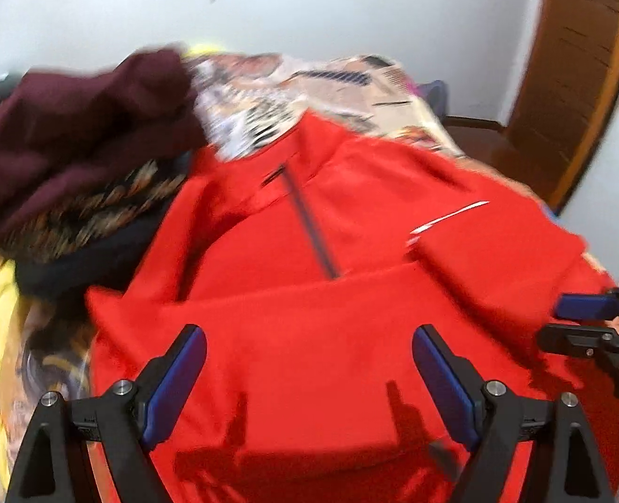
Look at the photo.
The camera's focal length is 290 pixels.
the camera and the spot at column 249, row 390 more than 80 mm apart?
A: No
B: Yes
B
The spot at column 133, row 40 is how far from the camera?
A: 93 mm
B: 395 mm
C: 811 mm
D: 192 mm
C
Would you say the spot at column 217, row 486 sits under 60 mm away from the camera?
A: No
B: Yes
A
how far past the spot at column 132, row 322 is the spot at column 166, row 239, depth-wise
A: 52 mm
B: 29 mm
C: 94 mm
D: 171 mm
B
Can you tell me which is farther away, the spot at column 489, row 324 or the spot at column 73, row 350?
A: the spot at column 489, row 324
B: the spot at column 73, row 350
B
